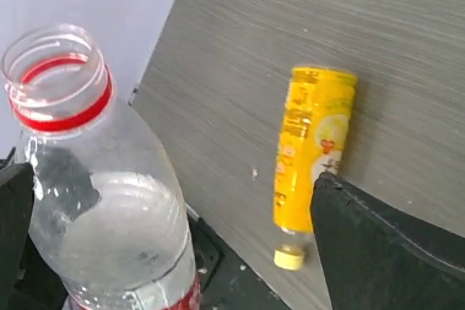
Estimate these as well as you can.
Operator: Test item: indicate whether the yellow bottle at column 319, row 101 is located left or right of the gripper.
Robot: right
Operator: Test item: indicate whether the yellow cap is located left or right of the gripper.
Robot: right
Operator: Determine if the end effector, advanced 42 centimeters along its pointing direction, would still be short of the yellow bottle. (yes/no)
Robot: no
